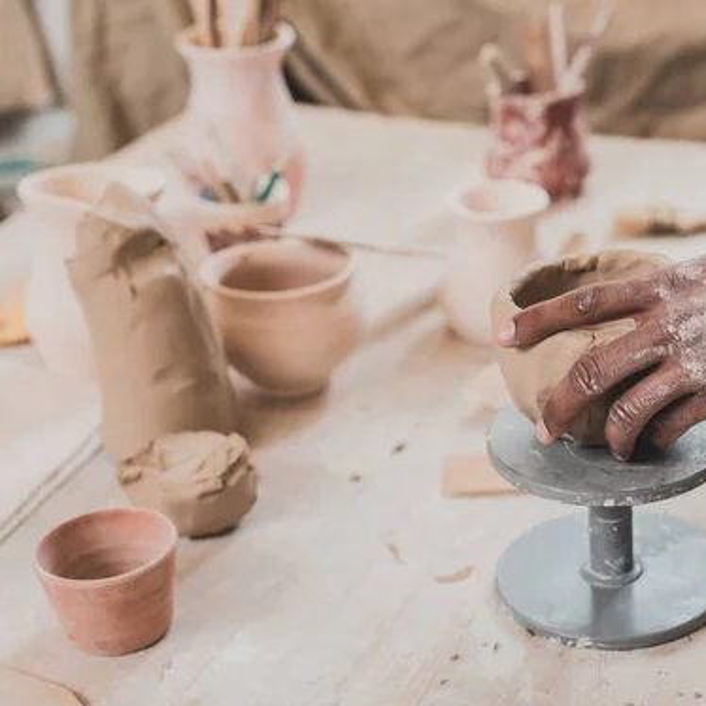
(1) Does the width of the unfinished clay pot at (569,344) exceed 0.2 meters?
Solution: no
(2) how far apart the unfinished clay pot at (569,344) and the clay pot at (59,246)
Solution: ~0.52 meters
(3) how long the clay pot at (59,246) in real life
Solution: ~0.17 meters
(4) Work out how far the unfinished clay pot at (569,344) is from the camera's viewpoint.
Solution: ~1.36 meters
